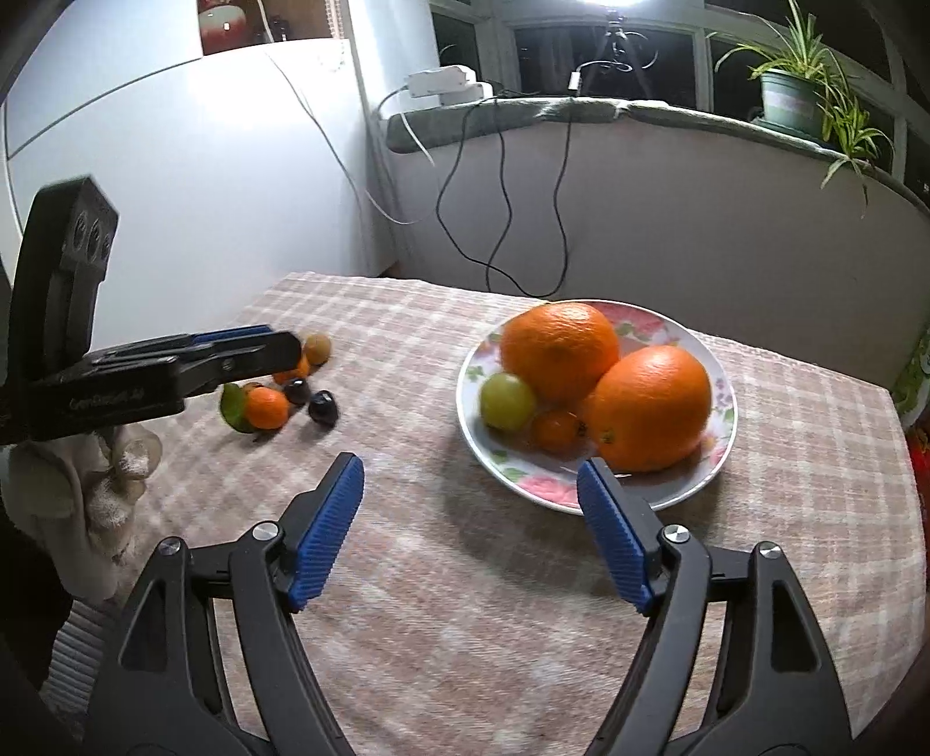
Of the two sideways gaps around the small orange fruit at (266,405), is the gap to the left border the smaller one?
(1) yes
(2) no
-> 1
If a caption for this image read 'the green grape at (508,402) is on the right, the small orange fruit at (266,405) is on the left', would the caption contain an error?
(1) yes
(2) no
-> 2
